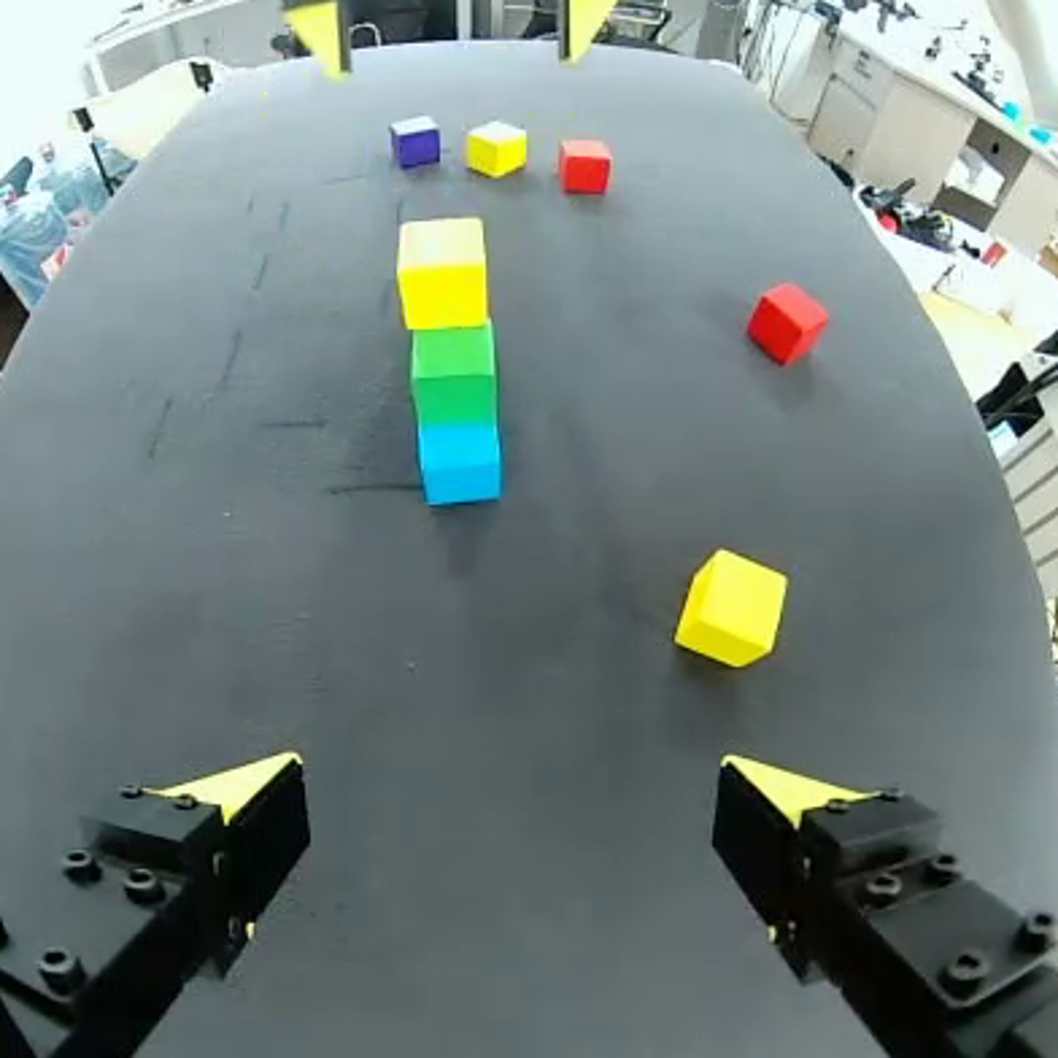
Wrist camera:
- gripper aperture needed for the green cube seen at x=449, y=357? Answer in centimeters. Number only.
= 2.9
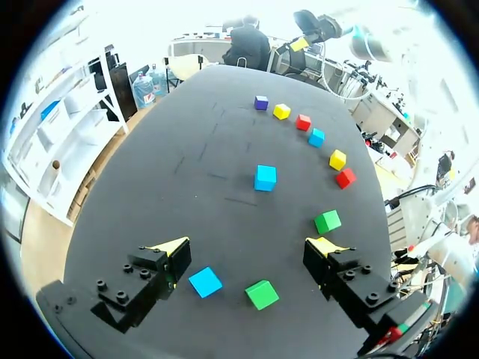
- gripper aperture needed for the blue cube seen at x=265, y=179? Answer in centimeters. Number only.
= 3.4
